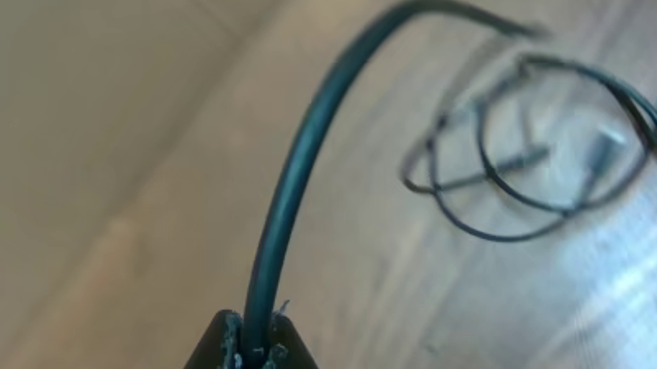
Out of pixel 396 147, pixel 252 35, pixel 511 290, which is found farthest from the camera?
pixel 252 35

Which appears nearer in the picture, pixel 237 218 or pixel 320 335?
pixel 320 335

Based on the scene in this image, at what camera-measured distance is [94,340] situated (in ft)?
1.776

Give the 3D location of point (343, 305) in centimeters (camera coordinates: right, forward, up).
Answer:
(1.0, 44.5, -9.7)

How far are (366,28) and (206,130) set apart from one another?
0.623 ft

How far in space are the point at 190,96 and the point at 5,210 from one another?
21.1 centimetres

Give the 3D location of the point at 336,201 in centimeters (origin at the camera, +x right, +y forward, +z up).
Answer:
(0.5, 46.8, -1.4)

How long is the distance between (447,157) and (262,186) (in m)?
0.169

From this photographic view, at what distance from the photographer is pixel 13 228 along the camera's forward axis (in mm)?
496

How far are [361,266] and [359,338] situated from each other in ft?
0.183

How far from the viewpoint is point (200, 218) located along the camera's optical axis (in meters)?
0.522

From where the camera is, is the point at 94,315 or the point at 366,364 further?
the point at 94,315

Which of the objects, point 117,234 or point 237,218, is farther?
point 117,234

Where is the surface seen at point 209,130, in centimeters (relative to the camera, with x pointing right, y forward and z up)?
(-12.3, 54.2, 5.5)

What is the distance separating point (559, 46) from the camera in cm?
42.4

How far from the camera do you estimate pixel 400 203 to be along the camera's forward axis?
1.459 feet

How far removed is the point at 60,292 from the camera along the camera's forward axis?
1.900ft

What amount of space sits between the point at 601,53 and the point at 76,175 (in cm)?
46.7

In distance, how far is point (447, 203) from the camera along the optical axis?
43.1 cm

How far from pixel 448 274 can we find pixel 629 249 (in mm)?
117

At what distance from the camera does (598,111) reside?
403mm

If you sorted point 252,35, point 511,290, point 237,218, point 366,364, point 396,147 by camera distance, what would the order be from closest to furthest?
1. point 511,290
2. point 366,364
3. point 396,147
4. point 237,218
5. point 252,35

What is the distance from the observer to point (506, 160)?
0.420 meters
